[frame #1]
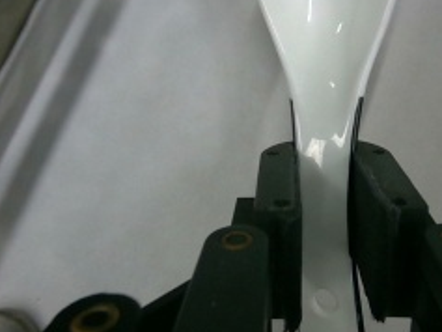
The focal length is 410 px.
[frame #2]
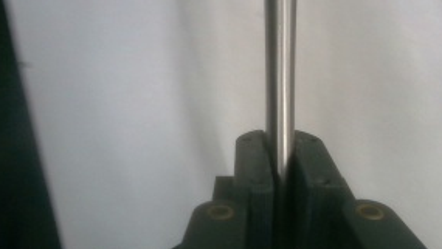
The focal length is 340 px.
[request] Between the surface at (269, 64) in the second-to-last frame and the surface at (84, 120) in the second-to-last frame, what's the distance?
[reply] Around 60 mm, point to point.
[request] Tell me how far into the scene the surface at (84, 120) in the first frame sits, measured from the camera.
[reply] 132 mm from the camera.
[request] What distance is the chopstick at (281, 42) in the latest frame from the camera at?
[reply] The camera is 89 mm from the chopstick at (281, 42) in the latest frame.
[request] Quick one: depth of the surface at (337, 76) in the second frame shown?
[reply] About 165 mm from the camera.
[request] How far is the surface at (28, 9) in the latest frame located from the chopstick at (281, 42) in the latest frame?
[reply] It's about 128 mm.
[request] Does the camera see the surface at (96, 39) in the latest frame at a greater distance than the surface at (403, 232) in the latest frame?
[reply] Yes
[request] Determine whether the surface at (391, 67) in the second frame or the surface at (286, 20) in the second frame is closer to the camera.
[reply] It's the surface at (286, 20) in the second frame.
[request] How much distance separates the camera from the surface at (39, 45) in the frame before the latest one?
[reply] 134 mm from the camera.
